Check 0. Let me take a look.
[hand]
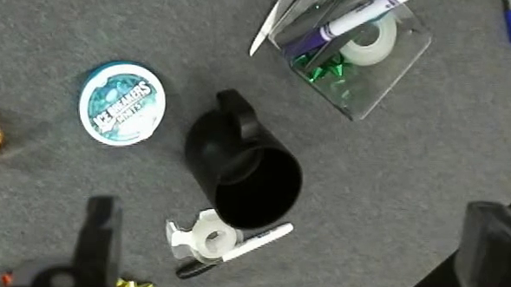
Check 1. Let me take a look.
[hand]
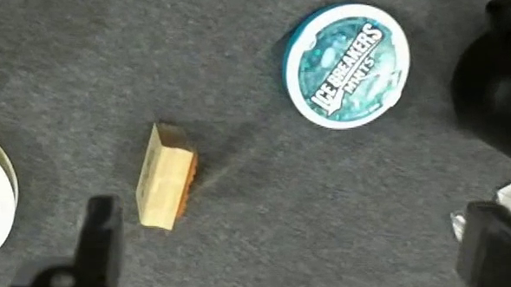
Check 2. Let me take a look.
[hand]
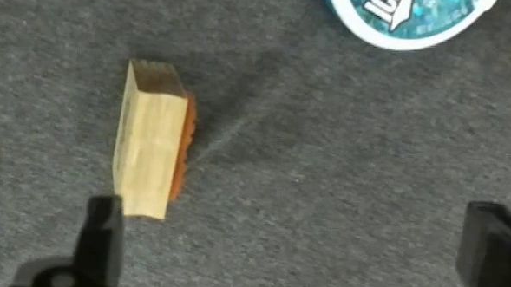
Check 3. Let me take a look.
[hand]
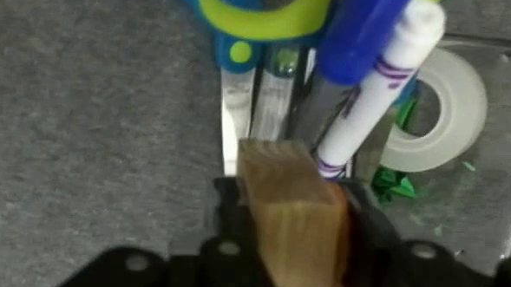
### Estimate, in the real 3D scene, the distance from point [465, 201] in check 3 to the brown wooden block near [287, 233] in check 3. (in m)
0.19

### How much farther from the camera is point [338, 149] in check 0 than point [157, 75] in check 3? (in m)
0.40

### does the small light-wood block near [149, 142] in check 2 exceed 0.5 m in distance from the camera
no

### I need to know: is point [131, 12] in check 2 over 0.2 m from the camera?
yes

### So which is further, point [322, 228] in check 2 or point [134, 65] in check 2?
point [322, 228] in check 2

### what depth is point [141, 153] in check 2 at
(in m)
0.24

